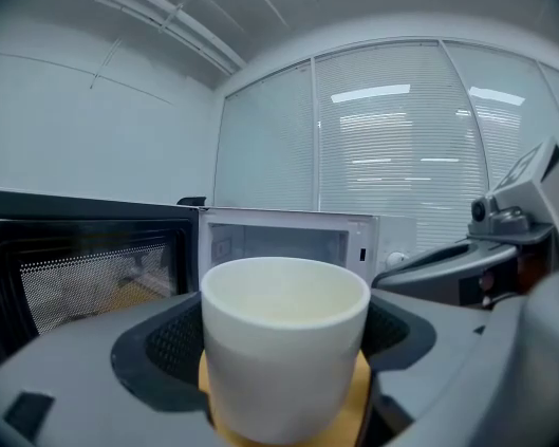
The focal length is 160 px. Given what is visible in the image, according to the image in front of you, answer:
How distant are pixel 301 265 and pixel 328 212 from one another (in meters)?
0.20

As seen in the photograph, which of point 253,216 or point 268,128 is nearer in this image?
point 253,216

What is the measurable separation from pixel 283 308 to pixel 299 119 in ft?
4.49

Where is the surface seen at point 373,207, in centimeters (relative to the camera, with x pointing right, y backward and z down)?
(58.2, -89.7, -9.2)

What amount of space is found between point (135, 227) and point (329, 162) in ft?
3.60

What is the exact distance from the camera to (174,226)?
0.816 feet

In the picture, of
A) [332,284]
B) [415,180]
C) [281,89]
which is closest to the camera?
[332,284]

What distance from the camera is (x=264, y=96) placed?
4.330 ft

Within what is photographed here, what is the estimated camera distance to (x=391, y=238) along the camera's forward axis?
0.25 meters

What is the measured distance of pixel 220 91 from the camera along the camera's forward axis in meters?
1.69

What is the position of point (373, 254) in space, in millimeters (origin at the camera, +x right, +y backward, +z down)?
(171, -265, 58)

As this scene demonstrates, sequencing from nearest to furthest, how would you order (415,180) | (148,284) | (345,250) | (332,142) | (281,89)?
(148,284), (345,250), (415,180), (332,142), (281,89)

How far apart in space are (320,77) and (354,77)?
0.29 metres

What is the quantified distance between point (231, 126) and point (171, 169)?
2.698ft

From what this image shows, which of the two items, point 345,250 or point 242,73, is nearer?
point 345,250

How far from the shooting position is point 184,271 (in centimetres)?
28.0

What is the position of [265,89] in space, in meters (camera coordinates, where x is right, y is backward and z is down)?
(-0.145, -1.314, -1.373)

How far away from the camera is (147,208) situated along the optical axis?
0.609 feet

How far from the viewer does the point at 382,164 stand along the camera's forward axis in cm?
85.4

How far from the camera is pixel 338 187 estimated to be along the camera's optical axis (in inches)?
39.51

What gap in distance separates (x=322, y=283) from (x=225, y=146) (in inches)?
73.06

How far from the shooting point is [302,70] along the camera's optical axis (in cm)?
108.7

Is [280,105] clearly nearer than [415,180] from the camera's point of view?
No
